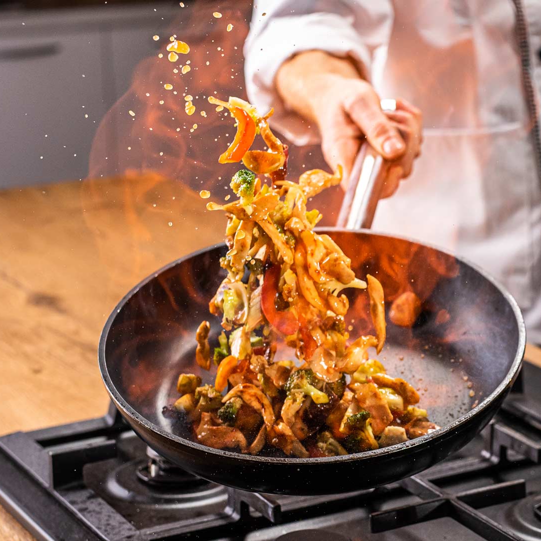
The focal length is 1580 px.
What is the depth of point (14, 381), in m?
1.307
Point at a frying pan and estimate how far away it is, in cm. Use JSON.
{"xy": [419, 354], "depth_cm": 110.6}
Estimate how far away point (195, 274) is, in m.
1.062
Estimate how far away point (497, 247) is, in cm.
151.0
